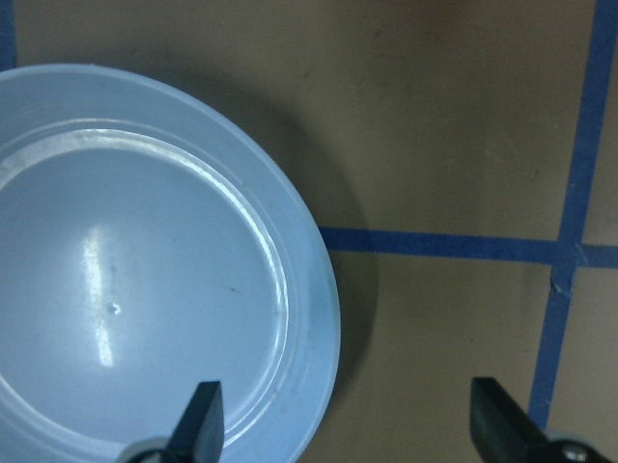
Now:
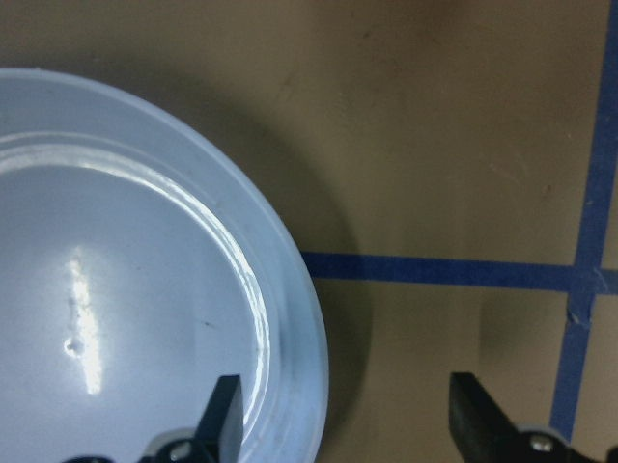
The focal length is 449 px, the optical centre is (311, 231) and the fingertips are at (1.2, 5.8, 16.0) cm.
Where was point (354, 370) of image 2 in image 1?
[361, 331]
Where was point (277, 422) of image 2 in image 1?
[293, 377]
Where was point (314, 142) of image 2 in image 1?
[329, 128]
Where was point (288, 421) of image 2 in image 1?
[303, 375]
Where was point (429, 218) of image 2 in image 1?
[429, 197]
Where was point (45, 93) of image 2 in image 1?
[95, 84]
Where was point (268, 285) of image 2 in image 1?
[288, 257]
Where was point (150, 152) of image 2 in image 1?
[184, 137]
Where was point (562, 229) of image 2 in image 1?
[547, 208]
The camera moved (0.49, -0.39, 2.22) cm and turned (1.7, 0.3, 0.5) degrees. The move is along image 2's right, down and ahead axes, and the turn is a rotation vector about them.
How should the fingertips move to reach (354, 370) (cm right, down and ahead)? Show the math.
Match in image 1: (361, 331)
Lens distortion: small
Corrected for the turn = (361, 331) rotated by (-1.7, -0.3, -0.5) degrees = (360, 345)
Disparity in y = 345 - 370 = -25 px
Pixels from centre = 345 - 231 = 114 px
Depth = (focal length * move down - pixels from centre * move ahead) / disparity = (449 * (-0.39) - 114 * 2.22) / (-25) = (-175.11 - 253.08) / (-25) = -428.19 / (-25) = 17.1 cm
Right of the camera = (x - centre x) * depth / focal length = (354 - 311) * 17.1 / 449 = 1.6 cm
Down from the camera = (y - centre y) * depth / focal length = (370 - 231) * 17.1 / 449 = 5.3 cm
From the fingertips = (right, down, depth) - fingertips = (1.6, 5.3, 17.1) - (1.2, 5.8, 16.0) = (0.4, -0.5, 1.1) cm
Would closing now pinch that exact spot? maybe
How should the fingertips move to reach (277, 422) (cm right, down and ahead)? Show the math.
Match in image 1: (293, 377)
Lens distortion: small
Corrected for the turn = (293, 377) rotated by (-1.7, -0.3, -0.5) degrees = (292, 392)
Disparity in y = 392 - 422 = -30 px
Pixels from centre = 392 - 231 = 161 px
Depth = (focal length * move down - pixels from centre * move ahead) / disparity = (449 * (-0.39) - 161 * 2.22) / (-30) = (-175.11 - 357.42) / (-30) = -532.53 / (-30) = 17.8 cm
Right of the camera = (x - centre x) * depth / focal length = (277 - 311) * 17.8 / 449 = -1.3 cm
Down from the camera = (y - centre y) * depth / focal length = (422 - 231) * 17.8 / 449 = 7.6 cm
From the fingertips = (right, down, depth) - fingertips = (-1.3, 7.6, 17.8) - (1.2, 5.8, 16.0) = (-2.5, 1.8, 1.8) cm
Would closing now pinch that exact spot? no
